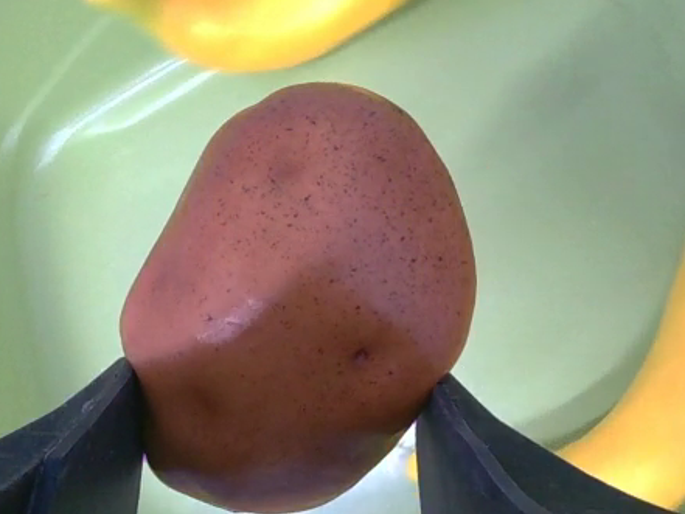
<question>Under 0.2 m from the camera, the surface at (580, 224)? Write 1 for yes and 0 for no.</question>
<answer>0</answer>
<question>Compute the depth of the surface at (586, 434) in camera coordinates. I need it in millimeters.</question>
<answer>240</answer>
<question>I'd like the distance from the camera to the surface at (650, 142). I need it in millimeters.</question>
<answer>234</answer>
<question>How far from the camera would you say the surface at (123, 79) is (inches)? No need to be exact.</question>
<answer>12</answer>
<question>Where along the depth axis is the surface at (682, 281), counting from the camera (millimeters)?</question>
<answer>210</answer>
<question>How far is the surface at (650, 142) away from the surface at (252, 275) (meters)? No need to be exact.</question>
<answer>0.18</answer>
